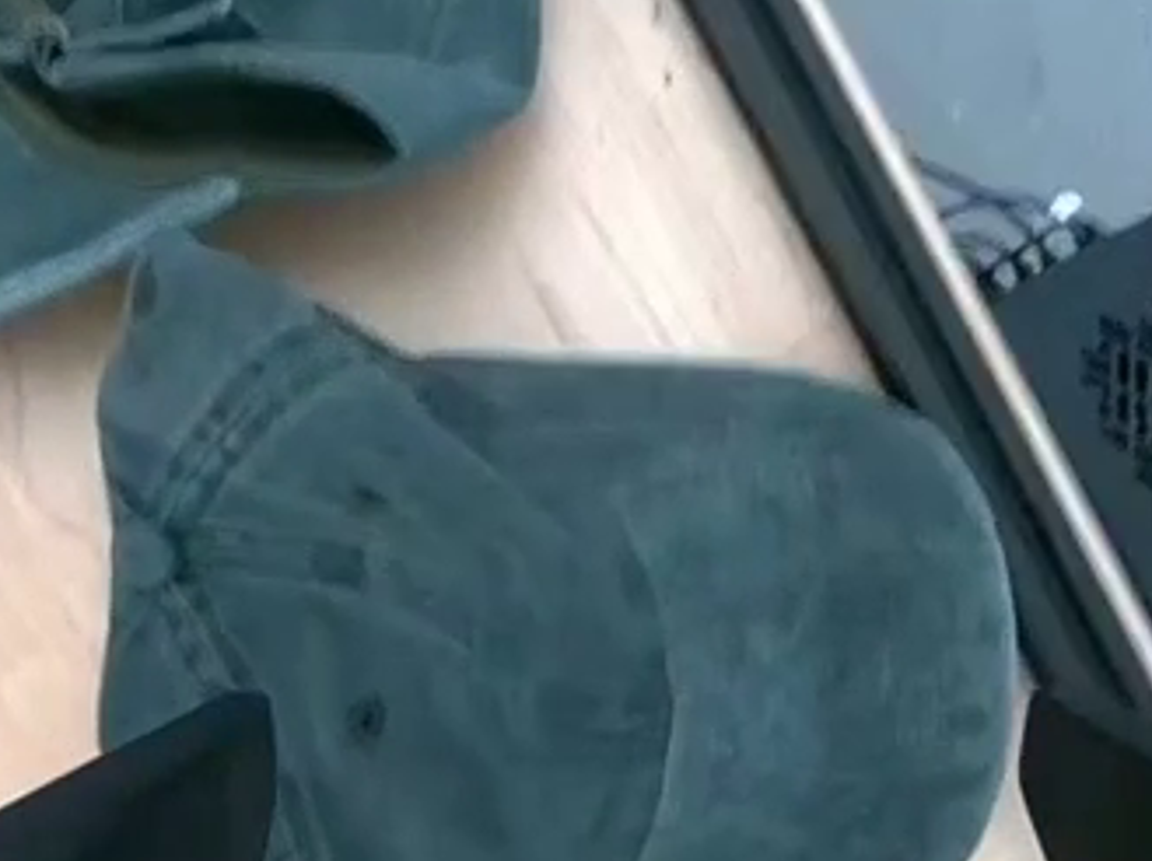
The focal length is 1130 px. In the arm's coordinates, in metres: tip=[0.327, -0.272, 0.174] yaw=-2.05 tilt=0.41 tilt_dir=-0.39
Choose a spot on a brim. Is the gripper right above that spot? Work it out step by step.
Brim: at (796, 502)
Going straight down, the gripper lands at: (611, 665)
Offset right in the image ~ 0.039 m
Offset up in the image ~ 0.034 m
Image right, in the arm's axes = (cos(yaw), sin(yaw)) = (cos(-2.05), sin(-2.05)) = (-0.461, -0.887)
Image up, in the arm's axes = (-sin(yaw), cos(yaw)) = (0.887, -0.461)
Move = offset right * image right + offset up * image up = 0.039 * (-0.461, -0.887) + 0.034 * (0.887, -0.461) = (0.012, -0.050) m
Target = tip + move = (0.327, -0.272) + (0.012, -0.050) = (0.339, -0.322) m
Length of the move = sqrt(0.012**2 + (-0.050)**2) = 0.051 m
Lined up (within 0.02 m)? 0.051 >= 0.02, so no
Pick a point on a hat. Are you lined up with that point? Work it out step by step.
Hat: at (604, 600)
Going straight down, the gripper lands at: (611, 665)
Offset right in the image ~ -0.002 m
Offset up in the image ~ 0.012 m
Image right, in the arm's axes = (cos(yaw), sin(yaw)) = (cos(-2.05), sin(-2.05)) = (-0.461, -0.887)
Image up, in the arm's axes = (-sin(yaw), cos(yaw)) = (0.887, -0.461)
Move = offset right * image right + offset up * image up = -0.002 * (-0.461, -0.887) + 0.012 * (0.887, -0.461) = (0.012, -0.004) m
Target = tip + move = (0.327, -0.272) + (0.012, -0.004) = (0.339, -0.276) m
Length of the move = sqrt(0.012**2 + (-0.004)**2) = 0.013 m
Lined up (within 0.02 m)? 0.013 < 0.02, so yes
